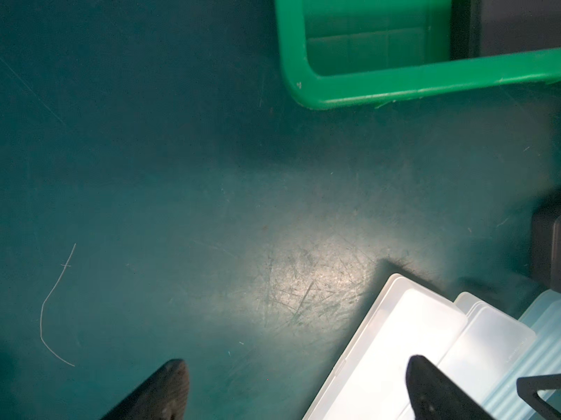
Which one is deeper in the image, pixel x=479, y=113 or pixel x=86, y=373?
Pixel x=86, y=373.

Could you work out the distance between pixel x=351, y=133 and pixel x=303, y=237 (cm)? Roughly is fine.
8 cm.

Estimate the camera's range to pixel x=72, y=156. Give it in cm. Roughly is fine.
17 cm.

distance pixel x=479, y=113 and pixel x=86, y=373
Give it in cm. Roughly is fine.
38 cm.

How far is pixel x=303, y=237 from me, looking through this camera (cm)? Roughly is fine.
19 cm.

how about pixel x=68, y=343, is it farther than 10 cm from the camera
Yes.

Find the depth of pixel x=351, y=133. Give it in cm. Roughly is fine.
17 cm.

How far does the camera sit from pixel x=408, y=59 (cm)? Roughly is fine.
16 cm.

